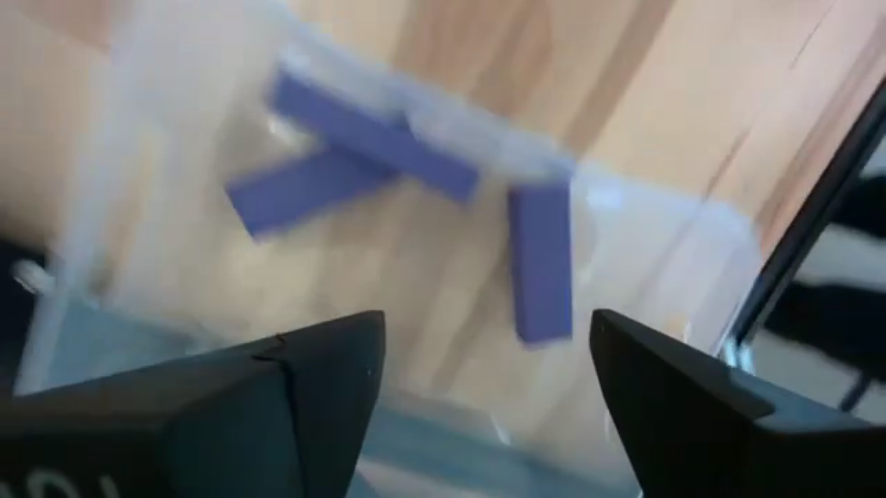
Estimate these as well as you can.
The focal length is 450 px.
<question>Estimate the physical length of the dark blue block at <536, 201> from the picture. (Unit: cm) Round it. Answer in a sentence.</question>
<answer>In real life, the dark blue block at <536, 201> is about 7 cm long.</answer>
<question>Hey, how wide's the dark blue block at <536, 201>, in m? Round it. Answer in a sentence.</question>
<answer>The dark blue block at <536, 201> measures 0.03 m across.</answer>
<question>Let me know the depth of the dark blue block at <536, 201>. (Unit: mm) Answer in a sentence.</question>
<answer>The depth of the dark blue block at <536, 201> is 199 mm.</answer>
